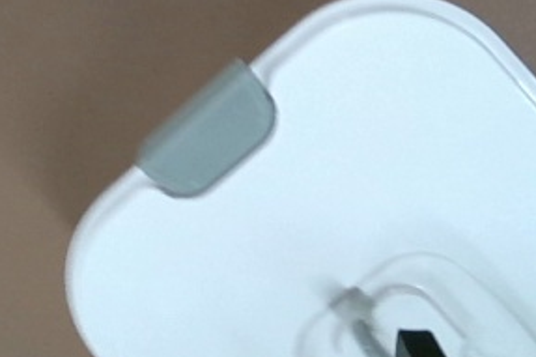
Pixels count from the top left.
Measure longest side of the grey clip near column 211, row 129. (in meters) about 0.066 m
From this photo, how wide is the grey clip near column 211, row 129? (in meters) about 0.036 m
